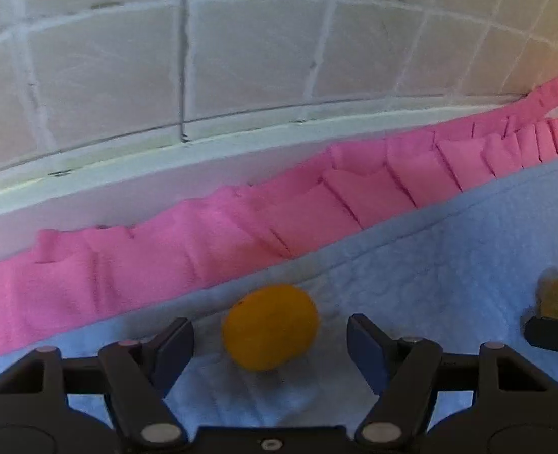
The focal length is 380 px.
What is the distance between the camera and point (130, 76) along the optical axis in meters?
0.161

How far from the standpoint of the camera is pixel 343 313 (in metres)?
0.184

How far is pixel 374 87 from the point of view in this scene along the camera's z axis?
0.241 meters

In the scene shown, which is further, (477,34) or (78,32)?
(477,34)

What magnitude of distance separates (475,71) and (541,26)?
9.6 cm

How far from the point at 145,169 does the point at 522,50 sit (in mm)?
336

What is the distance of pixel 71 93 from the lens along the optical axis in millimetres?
151

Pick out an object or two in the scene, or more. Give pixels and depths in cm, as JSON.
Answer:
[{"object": "small orange fruit", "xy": [269, 326], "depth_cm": 14.2}, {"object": "tiled wall", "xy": [92, 5], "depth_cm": 12.4}, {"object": "pink ruffled cloth", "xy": [167, 253], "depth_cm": 18.4}]

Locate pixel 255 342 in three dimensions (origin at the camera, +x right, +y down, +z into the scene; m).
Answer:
(-0.009, 0.044, 0.141)

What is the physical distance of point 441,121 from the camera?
11.03 inches

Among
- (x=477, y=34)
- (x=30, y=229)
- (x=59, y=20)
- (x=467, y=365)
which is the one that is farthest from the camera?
(x=477, y=34)

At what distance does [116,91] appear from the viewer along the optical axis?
6.44 inches

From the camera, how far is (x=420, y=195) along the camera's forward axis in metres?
0.246

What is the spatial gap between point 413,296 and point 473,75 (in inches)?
8.13

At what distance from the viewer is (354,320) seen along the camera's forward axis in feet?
0.429

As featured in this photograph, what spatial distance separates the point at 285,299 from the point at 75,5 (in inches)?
5.92

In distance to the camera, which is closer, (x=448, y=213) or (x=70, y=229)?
(x=70, y=229)

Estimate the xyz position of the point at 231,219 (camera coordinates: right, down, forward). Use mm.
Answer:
(-25, -4, 197)
